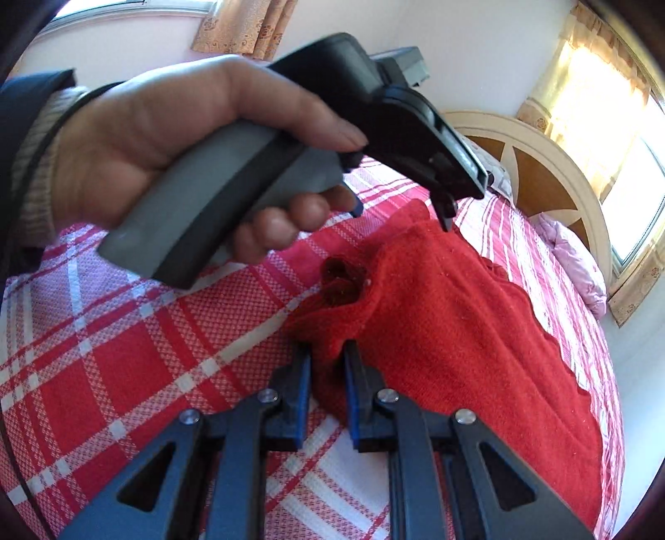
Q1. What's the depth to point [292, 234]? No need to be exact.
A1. 4 in

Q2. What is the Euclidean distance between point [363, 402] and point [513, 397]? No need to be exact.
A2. 5 in

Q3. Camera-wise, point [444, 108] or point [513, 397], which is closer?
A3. point [513, 397]

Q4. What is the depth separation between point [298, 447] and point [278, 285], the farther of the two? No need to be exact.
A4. 3 in

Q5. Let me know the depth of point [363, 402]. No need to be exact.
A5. 3 in

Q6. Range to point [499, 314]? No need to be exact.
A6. 7 in

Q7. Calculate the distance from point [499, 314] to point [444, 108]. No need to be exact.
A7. 68 in

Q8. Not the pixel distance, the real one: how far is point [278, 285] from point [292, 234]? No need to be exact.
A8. 2 in

